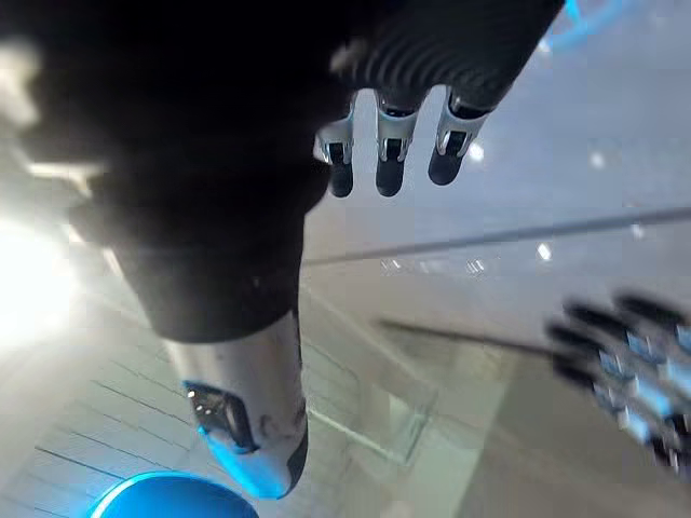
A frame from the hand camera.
Input: Determine whether the spot at pixel column 226, row 377 is positioned farther from the camera than the spot at pixel column 639, row 208. (Y/N)
Output: N
Input: Work out how far the spot at pixel column 207, row 367 is from the camera's viewpoint.
Output: Estimated at 6.5 cm.
Input: how far away is the spot at pixel column 116, row 185 from the camera in this shot
Output: The depth is 4.6 cm.
Input: Any idea how far the spot at pixel column 639, row 208 is from the spot at pixel column 253, row 377?
Output: It comes to 28.3 cm.
Input: I'd like the distance from the camera to the spot at pixel column 516, row 50.
Output: Around 6.3 cm.
